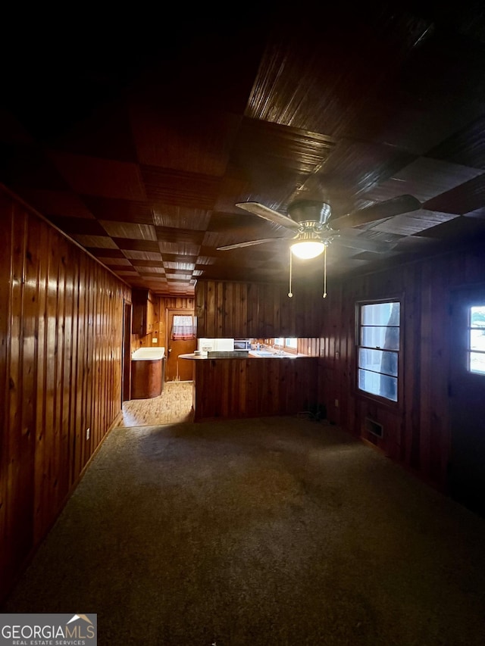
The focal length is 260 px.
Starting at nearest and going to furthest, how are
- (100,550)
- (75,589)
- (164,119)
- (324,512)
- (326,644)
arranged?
(164,119)
(326,644)
(75,589)
(100,550)
(324,512)

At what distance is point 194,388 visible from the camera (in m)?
4.43

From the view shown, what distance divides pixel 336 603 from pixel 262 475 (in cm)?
133

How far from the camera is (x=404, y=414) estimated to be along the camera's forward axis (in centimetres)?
306

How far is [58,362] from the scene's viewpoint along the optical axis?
215cm

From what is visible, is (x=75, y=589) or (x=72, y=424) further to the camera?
(x=72, y=424)

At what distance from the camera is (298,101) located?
94 cm

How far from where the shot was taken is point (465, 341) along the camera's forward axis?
2.49m

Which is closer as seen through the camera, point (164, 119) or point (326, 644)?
point (164, 119)

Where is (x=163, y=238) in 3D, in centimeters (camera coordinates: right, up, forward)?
(-72, 77, 242)

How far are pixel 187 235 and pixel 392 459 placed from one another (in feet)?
11.2

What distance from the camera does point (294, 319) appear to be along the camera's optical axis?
4.82 meters

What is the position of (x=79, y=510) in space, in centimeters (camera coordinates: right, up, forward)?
(-136, -157, 222)

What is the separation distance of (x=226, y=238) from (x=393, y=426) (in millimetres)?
2944

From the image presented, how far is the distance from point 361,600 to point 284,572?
0.45 metres

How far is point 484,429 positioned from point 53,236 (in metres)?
3.90

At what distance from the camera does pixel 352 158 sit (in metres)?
1.23

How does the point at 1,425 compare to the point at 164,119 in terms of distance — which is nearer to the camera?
the point at 164,119

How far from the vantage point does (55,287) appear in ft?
6.79

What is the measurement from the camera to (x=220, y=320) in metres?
4.47

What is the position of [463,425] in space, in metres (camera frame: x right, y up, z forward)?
(2.04, -0.95, 2.45)

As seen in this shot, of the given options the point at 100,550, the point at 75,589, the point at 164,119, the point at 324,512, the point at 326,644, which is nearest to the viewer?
the point at 164,119

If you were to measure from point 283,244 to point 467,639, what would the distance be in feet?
8.91
